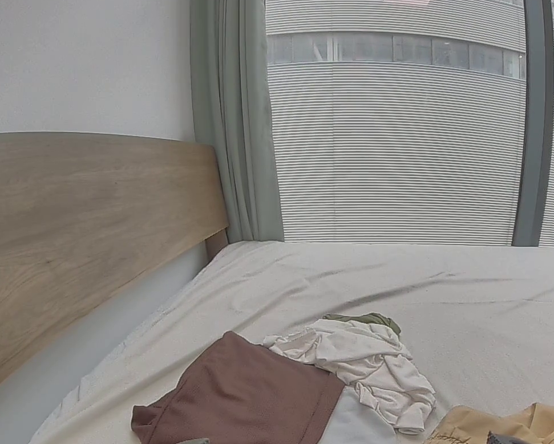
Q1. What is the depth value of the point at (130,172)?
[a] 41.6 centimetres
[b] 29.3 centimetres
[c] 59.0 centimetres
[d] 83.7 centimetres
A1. d

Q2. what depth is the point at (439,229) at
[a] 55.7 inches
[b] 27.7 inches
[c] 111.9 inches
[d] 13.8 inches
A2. a

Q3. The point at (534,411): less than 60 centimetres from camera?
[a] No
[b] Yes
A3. b

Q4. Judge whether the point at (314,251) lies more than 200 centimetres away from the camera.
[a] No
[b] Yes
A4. a

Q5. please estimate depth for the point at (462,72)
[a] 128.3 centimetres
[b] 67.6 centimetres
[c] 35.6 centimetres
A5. a

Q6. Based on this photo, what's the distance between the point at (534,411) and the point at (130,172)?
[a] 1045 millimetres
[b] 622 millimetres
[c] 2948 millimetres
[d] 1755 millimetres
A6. a

